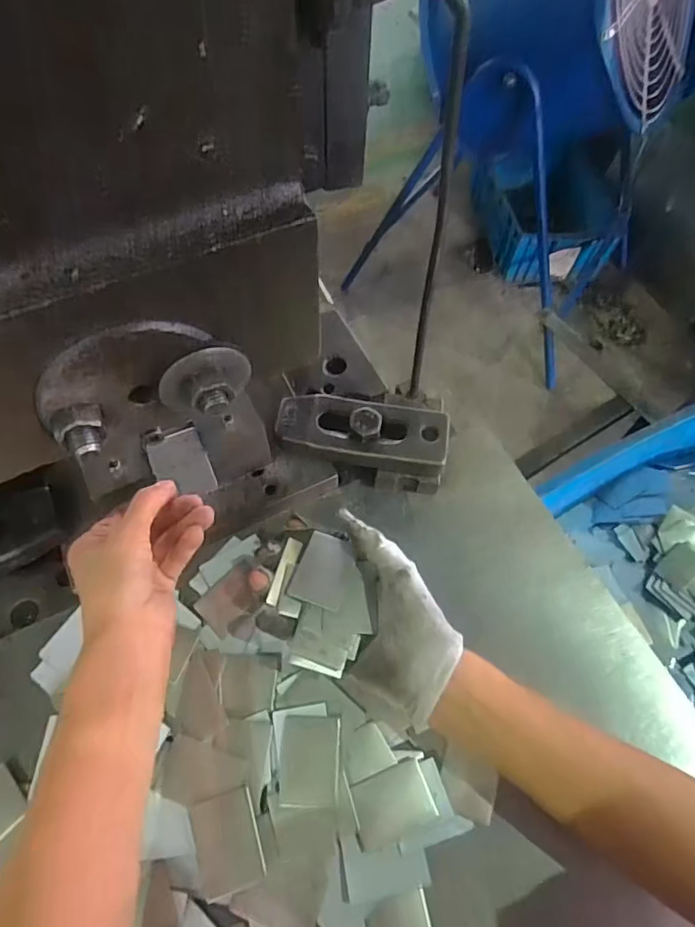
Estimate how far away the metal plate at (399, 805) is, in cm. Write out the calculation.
Endpoints: (358, 834), (434, 803)
Physical size ≈ 5.0 cm
Size in the image = √((434 − 358)² + (834 − 803)²) = 82 px
Focal length ≈ 530 px
Depth = focal length × physical size ÷ size in the image = 530 × 5.0 ÷ 82 = 32.3 cm
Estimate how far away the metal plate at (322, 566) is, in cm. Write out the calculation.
Endpoints: (340, 539), (313, 605)
Physical size ≈ 4.7 cm
Size in the image = √((340 − 313)² + (605 − 539)²) = 71 px
Depth = focal length × physical size ÷ size in the image = 530 × 4.7 ÷ 71 = 35.1 cm
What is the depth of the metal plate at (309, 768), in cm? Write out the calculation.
Endpoints: (311, 716), (307, 810)
Physical size ≈ 5.8 cm
Size in the image = √((311 − 307)² + (810 − 716)²) = 94 px
Depth = focal length × physical size ÷ size in the image = 530 × 5.8 ÷ 94 = 32.7 cm
